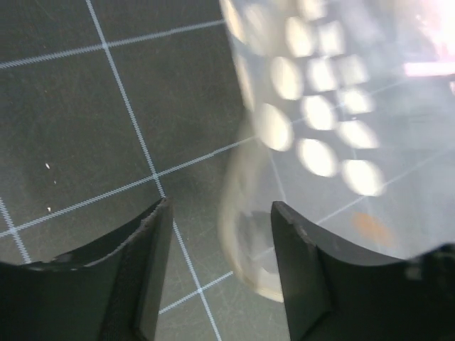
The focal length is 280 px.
pixel of the bag = (320,142)
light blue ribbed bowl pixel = Not in view
